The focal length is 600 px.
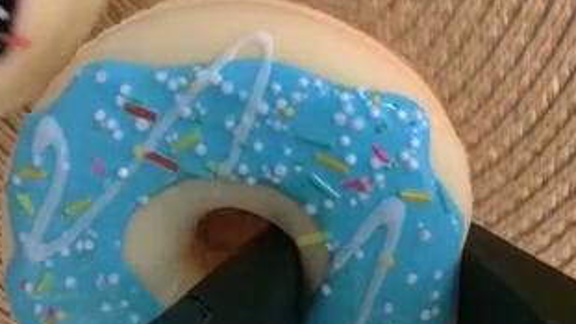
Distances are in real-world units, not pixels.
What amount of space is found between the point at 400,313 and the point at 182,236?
0.112 ft

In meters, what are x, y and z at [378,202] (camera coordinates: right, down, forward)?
(0.012, 0.005, 0.081)

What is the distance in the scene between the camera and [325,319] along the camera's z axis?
0.282ft

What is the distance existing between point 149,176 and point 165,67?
1.5cm

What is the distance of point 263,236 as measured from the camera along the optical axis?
0.098 m

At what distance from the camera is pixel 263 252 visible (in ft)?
0.291

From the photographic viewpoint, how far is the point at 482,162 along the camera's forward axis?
0.386 feet

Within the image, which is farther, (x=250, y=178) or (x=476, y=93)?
(x=476, y=93)

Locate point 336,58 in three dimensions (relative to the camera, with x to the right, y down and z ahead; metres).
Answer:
(0.007, -0.014, 0.081)

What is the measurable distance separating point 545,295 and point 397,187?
0.076ft

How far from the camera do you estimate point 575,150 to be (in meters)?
0.115

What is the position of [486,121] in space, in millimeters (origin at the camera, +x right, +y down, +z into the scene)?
(39, -8, 116)

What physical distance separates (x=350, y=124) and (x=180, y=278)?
0.120 feet

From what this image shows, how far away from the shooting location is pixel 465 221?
0.279 ft

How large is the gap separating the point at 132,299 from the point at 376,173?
0.134 ft

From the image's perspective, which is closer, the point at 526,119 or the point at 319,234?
the point at 319,234

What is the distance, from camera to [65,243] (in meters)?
0.089

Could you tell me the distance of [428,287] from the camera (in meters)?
0.084

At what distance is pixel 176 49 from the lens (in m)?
0.081

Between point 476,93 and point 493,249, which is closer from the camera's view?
point 493,249
